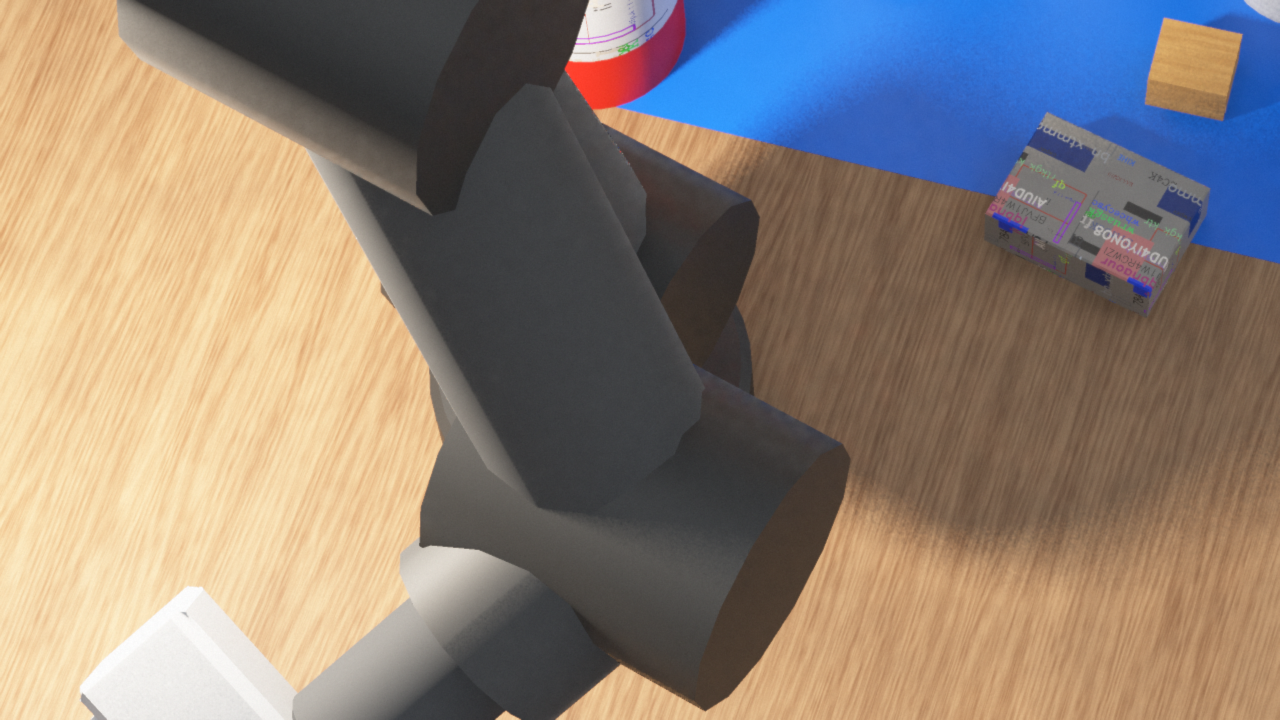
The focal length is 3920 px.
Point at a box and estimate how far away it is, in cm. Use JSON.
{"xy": [1096, 214], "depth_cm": 154.9}
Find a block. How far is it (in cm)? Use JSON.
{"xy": [1193, 69], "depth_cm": 157.8}
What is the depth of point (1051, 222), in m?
1.548
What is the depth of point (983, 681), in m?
1.494
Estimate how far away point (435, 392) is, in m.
1.524
